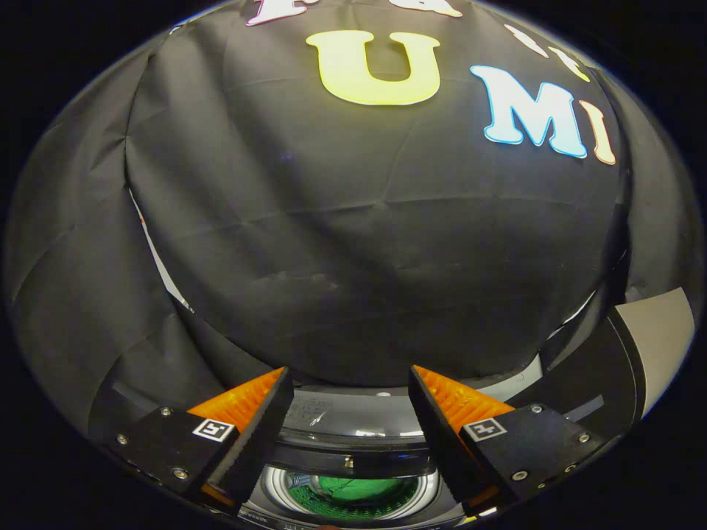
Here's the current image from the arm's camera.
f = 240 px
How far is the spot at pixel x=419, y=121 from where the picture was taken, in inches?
Roughly 17.6 inches.
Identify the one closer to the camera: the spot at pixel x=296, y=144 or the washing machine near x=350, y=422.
The washing machine near x=350, y=422 is closer.
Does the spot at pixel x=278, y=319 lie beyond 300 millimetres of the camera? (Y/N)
Y
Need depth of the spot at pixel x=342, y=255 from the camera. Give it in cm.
Around 59.2 centimetres.
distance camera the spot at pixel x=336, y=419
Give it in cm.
That's 26.1 centimetres.
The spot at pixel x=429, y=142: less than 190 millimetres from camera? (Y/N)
N
